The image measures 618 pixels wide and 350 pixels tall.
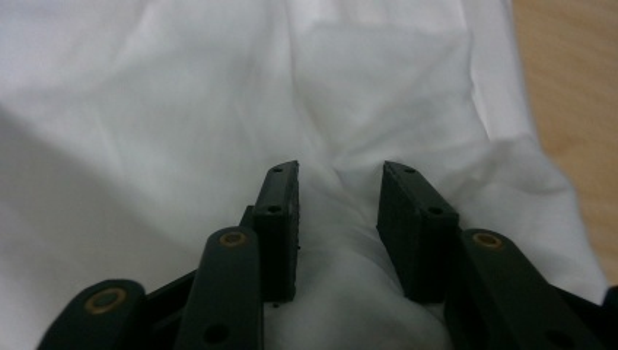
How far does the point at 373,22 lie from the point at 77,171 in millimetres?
123

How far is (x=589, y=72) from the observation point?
0.488ft

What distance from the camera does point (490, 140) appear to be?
117 millimetres

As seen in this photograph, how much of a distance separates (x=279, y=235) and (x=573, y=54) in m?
0.170

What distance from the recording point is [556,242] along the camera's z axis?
0.307ft

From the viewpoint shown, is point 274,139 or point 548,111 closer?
point 274,139

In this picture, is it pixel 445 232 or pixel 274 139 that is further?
pixel 274 139

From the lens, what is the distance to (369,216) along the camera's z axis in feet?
0.350

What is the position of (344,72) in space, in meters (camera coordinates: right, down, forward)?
(0.014, -0.040, 0.123)

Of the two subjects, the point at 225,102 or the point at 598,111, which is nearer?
the point at 225,102

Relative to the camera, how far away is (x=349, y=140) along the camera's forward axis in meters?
0.114

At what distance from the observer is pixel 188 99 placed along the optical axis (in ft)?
0.368

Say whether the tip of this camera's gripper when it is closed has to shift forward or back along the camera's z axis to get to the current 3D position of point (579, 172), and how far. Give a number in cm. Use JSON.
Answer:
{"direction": "forward", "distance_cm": 2.2}

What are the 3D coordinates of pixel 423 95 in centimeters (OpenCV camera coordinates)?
(4.4, -3.1, 12.1)

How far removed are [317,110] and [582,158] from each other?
11.9cm

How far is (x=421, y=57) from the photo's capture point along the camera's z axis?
5.02 inches

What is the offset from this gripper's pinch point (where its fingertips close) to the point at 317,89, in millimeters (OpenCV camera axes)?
(-5, -41, 8)

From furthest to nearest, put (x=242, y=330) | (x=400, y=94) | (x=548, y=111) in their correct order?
(x=548, y=111)
(x=400, y=94)
(x=242, y=330)

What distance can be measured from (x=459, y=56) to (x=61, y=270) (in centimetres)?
15.8

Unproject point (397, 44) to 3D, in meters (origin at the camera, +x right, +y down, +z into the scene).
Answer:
(0.037, -0.054, 0.129)

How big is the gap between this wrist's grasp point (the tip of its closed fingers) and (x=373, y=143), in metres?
0.025

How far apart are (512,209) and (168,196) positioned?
10.8 cm

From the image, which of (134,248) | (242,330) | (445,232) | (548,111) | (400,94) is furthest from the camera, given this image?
(548,111)

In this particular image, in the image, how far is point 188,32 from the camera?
0.393ft

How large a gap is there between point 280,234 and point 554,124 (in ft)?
0.452

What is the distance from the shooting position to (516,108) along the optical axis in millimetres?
124

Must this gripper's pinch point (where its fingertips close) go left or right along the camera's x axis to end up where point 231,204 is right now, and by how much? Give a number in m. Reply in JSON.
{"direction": "left", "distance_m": 0.034}
